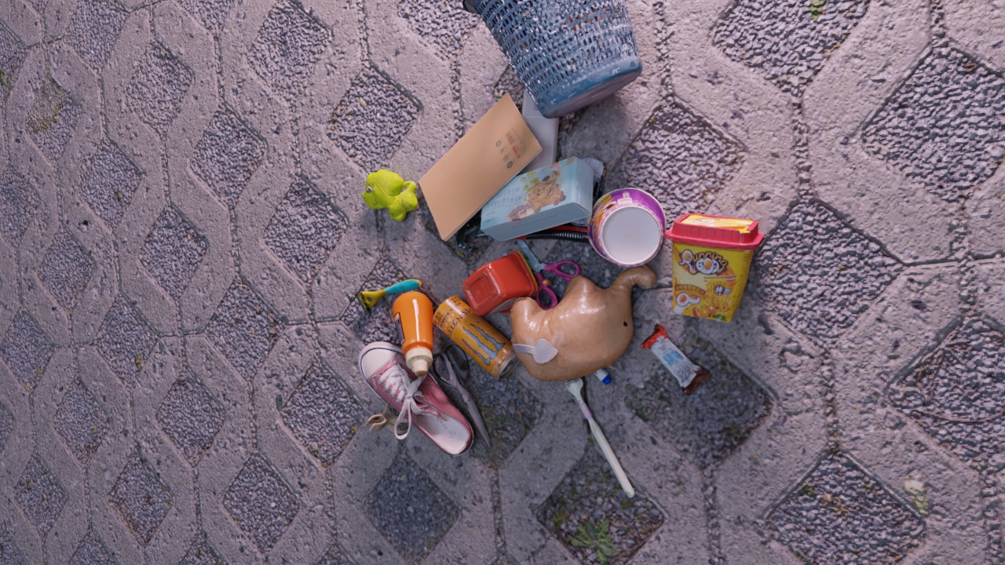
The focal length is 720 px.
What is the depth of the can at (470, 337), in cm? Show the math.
Opposite edges: (439, 304), (513, 368)
True size parallel to the image plane ≈ 15.2 cm
Apparent size = √((513 − 439)² + (368 − 304)²) = 98 px
Distance from the camera = focal length × true size ÷ apparent size = 720 × 15.2 ÷ 98 = 111.7 cm
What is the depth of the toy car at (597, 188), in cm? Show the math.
Opposite edges: (595, 157), (585, 227)
True size parallel to the image plane ≈ 10.2 cm
Apparent size = √((595 − 585)² + (227 − 157)²) = 71 px
Distance from the camera = focal length × true size ÷ apparent size = 720 × 10.2 ÷ 71 = 103.4 cm
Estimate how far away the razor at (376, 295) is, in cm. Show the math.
Opposite edges: (363, 306), (418, 279)
True size parallel to the image plane ≈ 10.3 cm
Apparent size = √((418 − 363)² + (306 − 279)²) = 61 px
Distance from the camera = focal length × true size ÷ apparent size = 720 × 10.3 ÷ 61 = 121.6 cm
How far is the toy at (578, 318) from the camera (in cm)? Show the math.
Opposite edges: (511, 341), (656, 281)
True size parallel to the image plane ≈ 22.4 cm
Apparent size = √((656 − 511)² + (341 − 281)²) = 157 px
Distance from the camera = focal length × true size ÷ apparent size = 720 × 22.4 ÷ 157 = 102.7 cm
